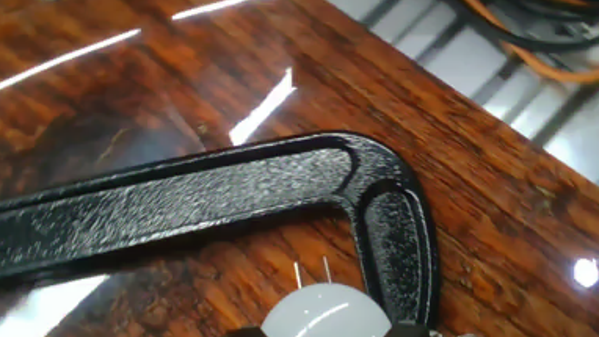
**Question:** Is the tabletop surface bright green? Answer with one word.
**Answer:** No

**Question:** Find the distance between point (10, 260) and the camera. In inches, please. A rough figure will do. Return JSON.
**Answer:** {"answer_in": 15}

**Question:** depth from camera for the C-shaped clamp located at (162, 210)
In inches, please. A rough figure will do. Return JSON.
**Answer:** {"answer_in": 15}

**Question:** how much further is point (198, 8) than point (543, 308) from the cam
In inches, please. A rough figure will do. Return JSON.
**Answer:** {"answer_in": 3}

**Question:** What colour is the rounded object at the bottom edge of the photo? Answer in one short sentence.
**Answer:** The rounded object at the bottom edge is white.

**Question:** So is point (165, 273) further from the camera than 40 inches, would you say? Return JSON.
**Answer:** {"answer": false}

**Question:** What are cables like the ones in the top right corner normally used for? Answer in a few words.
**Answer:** Carrying power or signals

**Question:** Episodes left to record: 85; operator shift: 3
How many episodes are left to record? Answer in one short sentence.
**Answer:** There are 85 episodes left to record.

